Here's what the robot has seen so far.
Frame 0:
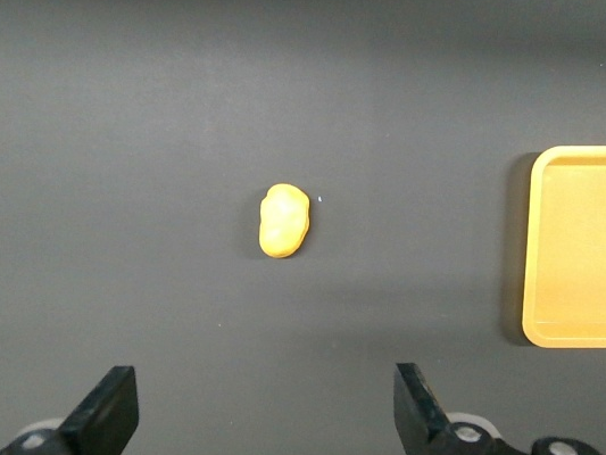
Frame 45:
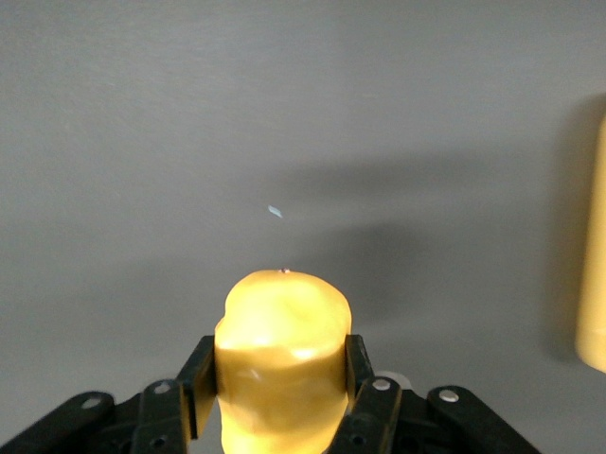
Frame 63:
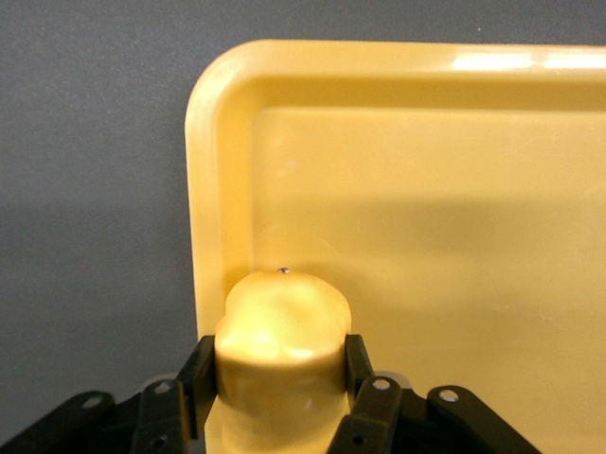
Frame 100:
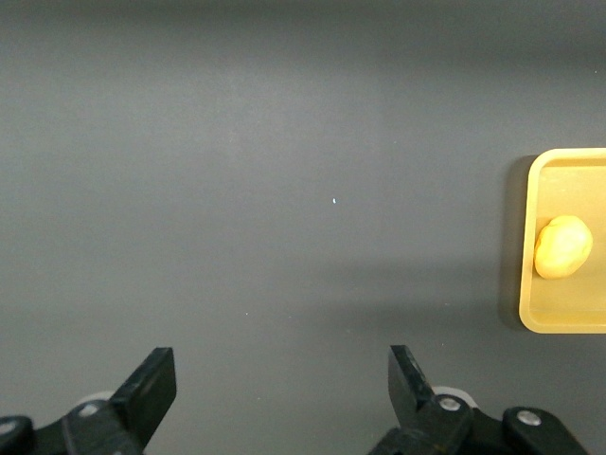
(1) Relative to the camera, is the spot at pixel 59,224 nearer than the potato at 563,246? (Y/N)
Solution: N.
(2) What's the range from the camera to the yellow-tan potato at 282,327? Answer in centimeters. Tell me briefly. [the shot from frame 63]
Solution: About 14.8 cm.
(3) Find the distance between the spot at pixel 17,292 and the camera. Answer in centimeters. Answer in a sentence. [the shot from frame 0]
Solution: It's 60.1 cm away.
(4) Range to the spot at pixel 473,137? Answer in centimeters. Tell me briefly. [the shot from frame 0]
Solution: Roughly 58.1 cm.
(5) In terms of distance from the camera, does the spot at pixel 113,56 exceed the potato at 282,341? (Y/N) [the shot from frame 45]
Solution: Y.
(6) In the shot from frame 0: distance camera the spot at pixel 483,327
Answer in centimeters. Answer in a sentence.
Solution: The spot at pixel 483,327 sits about 61.2 cm away.
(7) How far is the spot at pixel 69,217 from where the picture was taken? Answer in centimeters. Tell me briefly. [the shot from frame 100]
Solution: Somewhere near 56.2 cm.
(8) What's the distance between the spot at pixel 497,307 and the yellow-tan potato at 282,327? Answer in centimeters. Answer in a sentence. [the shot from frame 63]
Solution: They're about 13.5 cm apart.
